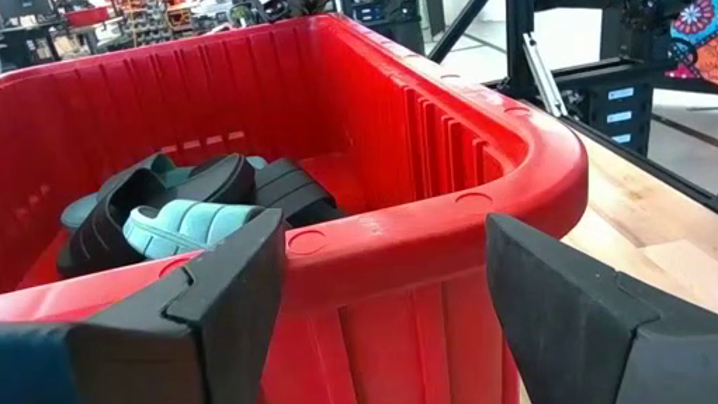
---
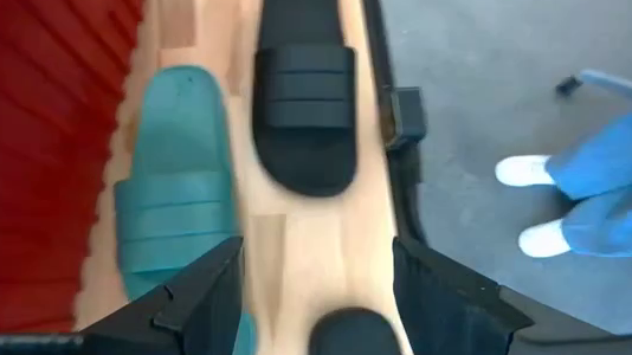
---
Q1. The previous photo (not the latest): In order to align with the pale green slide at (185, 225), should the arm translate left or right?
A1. Left

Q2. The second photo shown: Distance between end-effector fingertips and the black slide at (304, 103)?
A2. 243mm

